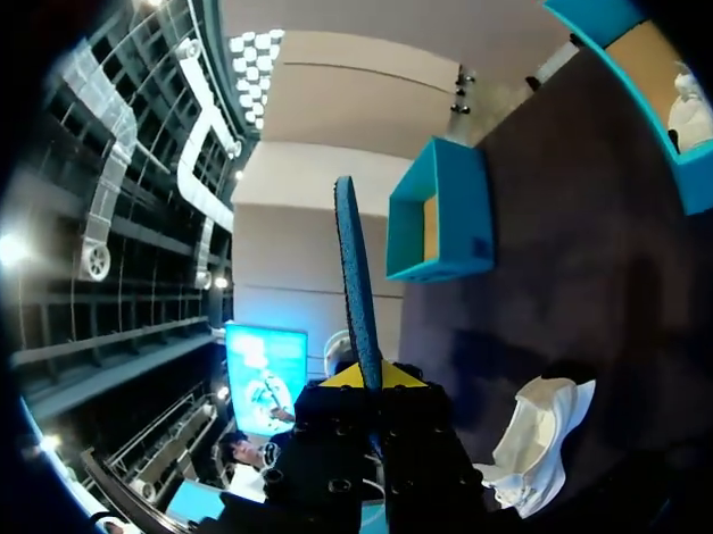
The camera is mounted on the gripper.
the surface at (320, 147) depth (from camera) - 1.97 meters.
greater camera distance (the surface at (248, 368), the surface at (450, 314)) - The surface at (248, 368).
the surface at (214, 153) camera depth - 5.18 meters.
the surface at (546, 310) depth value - 0.29 meters.
